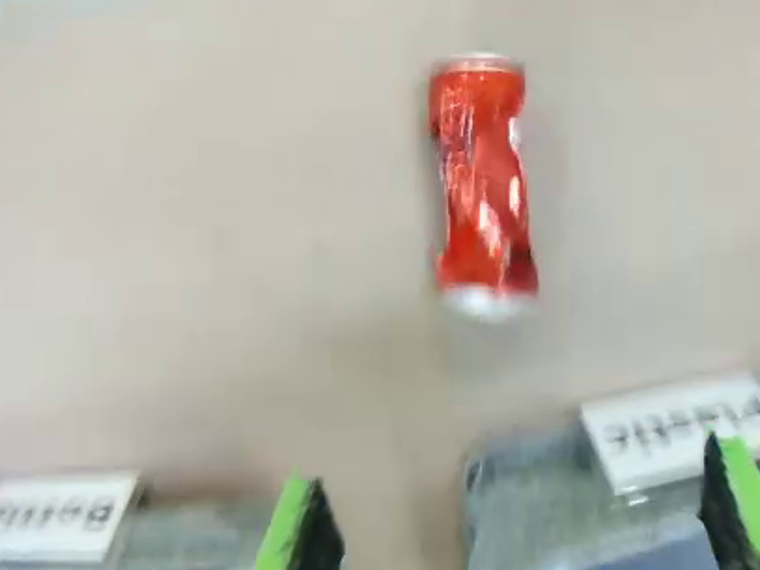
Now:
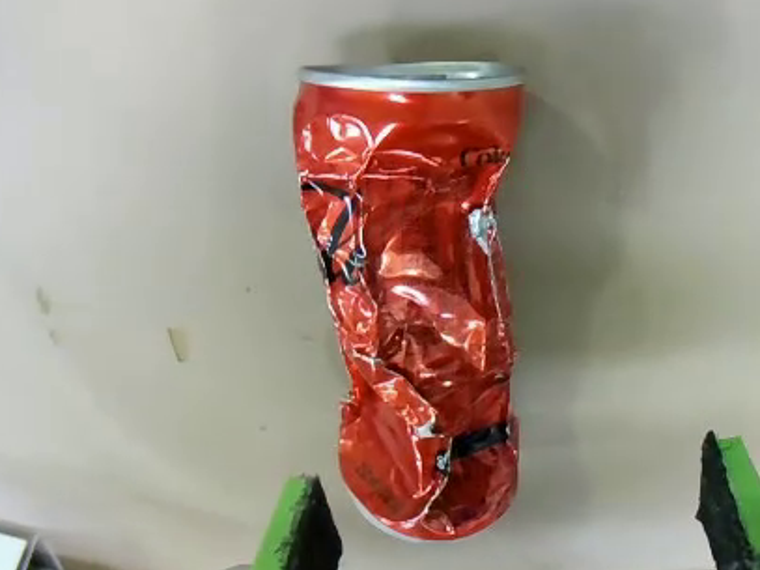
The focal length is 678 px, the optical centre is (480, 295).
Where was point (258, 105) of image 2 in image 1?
[379, 121]
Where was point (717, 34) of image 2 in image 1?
[593, 76]
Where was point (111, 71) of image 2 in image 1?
[289, 104]
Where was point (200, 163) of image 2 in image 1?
[343, 153]
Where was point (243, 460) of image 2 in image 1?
[350, 350]
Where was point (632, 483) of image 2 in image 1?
[593, 325]
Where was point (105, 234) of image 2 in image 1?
[272, 199]
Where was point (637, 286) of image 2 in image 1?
[575, 199]
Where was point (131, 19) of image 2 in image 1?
[305, 77]
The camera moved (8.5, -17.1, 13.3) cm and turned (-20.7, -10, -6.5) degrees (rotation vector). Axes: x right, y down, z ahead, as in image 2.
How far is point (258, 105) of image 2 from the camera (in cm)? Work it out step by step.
Match in image 1: (379, 121)
Lens distortion: too large to triangulate
Estimated depth ≈ 18.0 cm
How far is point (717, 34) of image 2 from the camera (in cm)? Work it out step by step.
Match in image 1: (593, 76)
Lens distortion: too large to triangulate
Estimated depth ≈ 15.9 cm
